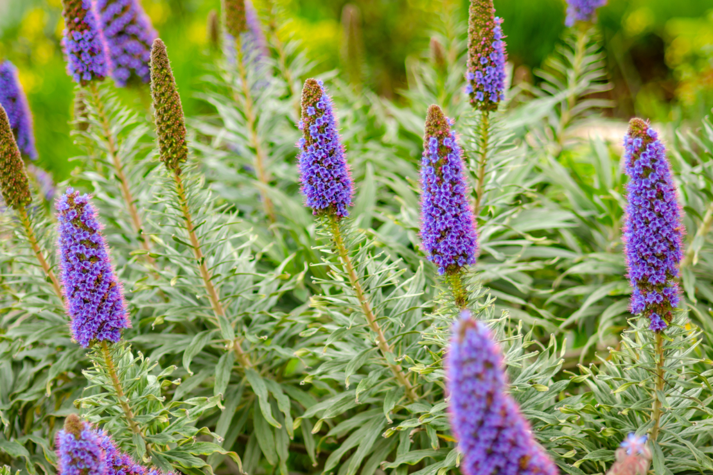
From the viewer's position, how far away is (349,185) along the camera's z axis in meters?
2.83

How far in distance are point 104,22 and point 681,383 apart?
4.68 m

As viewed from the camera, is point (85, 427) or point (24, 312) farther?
point (24, 312)

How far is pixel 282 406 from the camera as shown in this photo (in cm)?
352

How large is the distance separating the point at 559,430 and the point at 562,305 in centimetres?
172

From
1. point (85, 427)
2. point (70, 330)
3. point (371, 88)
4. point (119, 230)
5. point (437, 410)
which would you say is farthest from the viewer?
point (371, 88)

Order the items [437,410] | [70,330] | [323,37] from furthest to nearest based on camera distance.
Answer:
1. [323,37]
2. [70,330]
3. [437,410]

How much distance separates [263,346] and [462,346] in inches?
91.9

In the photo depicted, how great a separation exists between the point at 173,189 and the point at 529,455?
7.52ft

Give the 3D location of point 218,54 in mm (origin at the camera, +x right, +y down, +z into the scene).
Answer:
(-1378, -1828, 5754)

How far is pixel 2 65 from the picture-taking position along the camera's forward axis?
4273mm

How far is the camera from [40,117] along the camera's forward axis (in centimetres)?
850

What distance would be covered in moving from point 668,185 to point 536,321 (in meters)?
1.43

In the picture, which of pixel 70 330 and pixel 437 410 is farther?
pixel 70 330

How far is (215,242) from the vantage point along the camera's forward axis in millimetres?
3383

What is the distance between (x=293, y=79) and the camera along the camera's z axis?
17.9 feet

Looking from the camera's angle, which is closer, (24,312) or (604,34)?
(24,312)

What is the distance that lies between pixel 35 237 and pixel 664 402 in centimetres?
363

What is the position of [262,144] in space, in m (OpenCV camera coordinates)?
(-0.84, -0.84, 5.14)

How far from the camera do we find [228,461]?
3.98 meters

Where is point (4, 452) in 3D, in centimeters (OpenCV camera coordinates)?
(-220, 134, 360)

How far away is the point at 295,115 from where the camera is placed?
5.25 metres

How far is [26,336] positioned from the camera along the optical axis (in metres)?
4.04
